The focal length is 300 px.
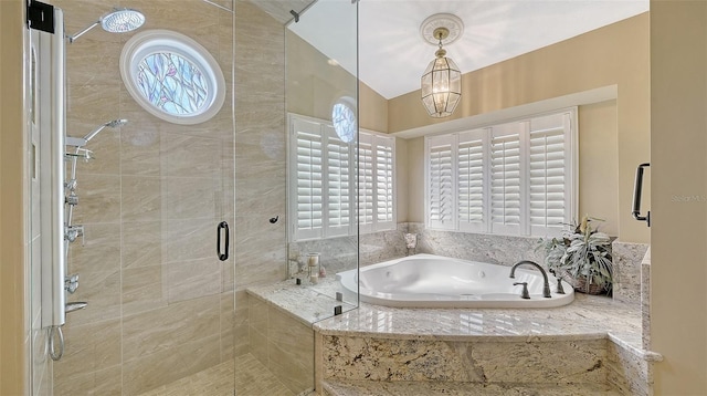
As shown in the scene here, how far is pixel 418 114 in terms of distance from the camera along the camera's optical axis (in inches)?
131

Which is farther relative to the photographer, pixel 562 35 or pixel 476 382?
pixel 562 35

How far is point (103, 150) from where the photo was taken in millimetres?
1867

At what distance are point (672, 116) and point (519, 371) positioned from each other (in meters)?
1.39

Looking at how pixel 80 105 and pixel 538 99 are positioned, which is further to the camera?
pixel 538 99

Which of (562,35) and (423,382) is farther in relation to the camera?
(562,35)

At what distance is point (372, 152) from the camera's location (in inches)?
136

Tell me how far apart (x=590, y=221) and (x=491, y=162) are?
990 mm

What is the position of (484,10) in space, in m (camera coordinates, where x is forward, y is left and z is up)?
(2.11, -0.93, 1.34)

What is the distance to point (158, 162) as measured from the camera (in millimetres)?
2078

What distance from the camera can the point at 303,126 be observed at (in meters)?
2.59

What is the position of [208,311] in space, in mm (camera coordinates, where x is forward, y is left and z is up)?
(2291, 1125, -877)

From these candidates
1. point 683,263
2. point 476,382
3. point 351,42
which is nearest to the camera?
point 683,263

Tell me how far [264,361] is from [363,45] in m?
2.77

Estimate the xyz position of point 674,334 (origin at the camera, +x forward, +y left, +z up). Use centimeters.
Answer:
(126, -137, -58)

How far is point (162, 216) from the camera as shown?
6.91 feet

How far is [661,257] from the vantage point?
126 centimetres

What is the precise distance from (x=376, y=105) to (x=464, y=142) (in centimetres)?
110

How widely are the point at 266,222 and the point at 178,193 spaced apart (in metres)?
0.70

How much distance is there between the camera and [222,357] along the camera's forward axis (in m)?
2.32

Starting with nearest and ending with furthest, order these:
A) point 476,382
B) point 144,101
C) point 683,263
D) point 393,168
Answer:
point 683,263 < point 476,382 < point 144,101 < point 393,168

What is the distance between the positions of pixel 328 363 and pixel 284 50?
7.96 ft

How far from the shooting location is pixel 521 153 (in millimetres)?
2844
